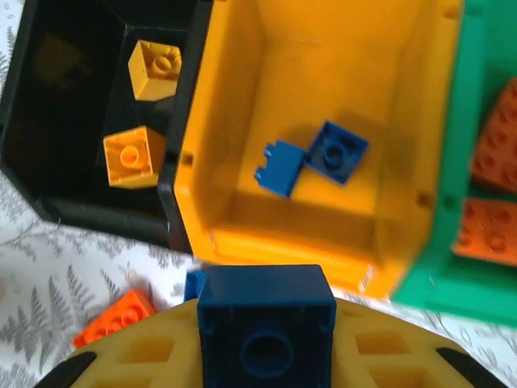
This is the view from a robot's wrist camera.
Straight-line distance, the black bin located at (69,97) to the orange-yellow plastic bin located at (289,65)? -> 159 mm
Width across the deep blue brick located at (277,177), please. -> 22 mm
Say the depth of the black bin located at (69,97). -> 220 mm
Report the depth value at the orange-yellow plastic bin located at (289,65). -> 232 mm
